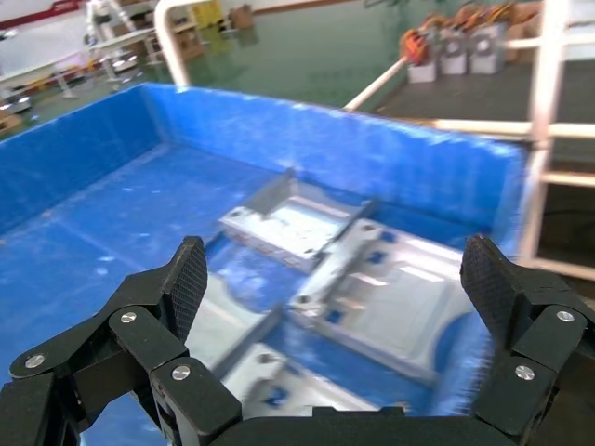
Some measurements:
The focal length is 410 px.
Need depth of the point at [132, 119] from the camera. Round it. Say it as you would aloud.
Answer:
Twenty-three inches.
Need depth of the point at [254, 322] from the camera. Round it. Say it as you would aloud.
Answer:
Twelve inches.
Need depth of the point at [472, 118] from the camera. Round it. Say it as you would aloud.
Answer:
Forty-three inches.
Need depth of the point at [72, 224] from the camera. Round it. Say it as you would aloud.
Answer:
Nineteen inches.
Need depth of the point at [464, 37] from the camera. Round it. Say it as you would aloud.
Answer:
Fifty-two inches.
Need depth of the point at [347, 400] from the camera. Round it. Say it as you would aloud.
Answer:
Ten inches.
